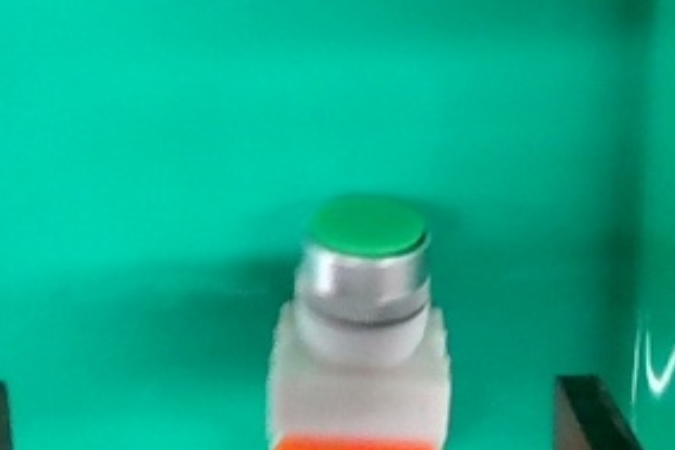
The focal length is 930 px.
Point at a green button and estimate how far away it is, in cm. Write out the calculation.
Position in the image: (355, 223)
Opposite edges: (312, 226), (424, 226)
Size in pixels = 424 − 312 = 112 px
Physical size ≈ 2.3 cm
Distance = focal length × physical size ÷ size in pixels = 930 × 2.3 ÷ 112 = 19.1 cm
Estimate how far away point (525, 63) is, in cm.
19.0
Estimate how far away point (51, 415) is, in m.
0.223
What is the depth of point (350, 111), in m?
0.196
